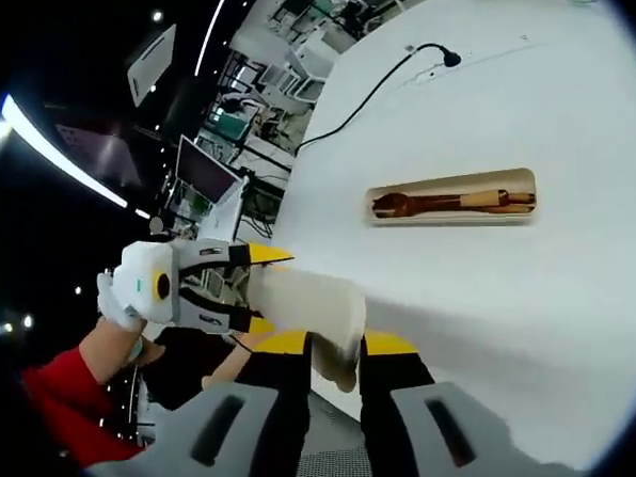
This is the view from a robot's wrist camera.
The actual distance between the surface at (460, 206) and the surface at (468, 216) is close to 1.8 cm.
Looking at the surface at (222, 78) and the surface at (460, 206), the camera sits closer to the surface at (460, 206).
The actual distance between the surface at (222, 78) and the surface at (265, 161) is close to 430.0 cm.
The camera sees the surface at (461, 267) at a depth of 20.2 cm.
